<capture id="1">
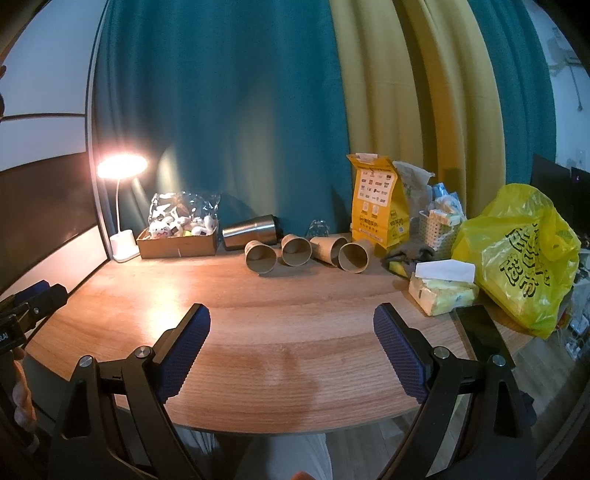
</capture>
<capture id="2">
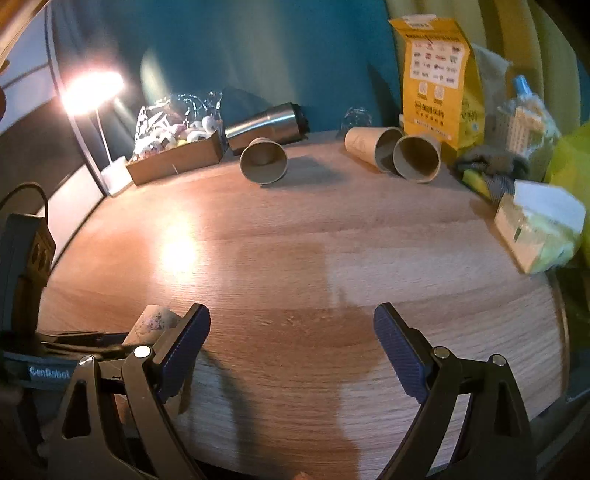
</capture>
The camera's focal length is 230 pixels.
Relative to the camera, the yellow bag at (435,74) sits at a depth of 23.5 cm.
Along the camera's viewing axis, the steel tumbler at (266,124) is 41.4 cm out.
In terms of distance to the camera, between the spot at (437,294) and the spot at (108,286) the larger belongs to the spot at (108,286).
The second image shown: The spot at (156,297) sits 24.4 cm from the camera.
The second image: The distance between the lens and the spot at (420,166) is 29.4 cm.
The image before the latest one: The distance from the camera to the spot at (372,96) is 51.8 cm.
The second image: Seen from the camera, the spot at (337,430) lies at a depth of 12.6 cm.
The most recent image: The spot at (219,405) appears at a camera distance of 14.9 cm.
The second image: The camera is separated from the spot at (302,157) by 39.7 cm.
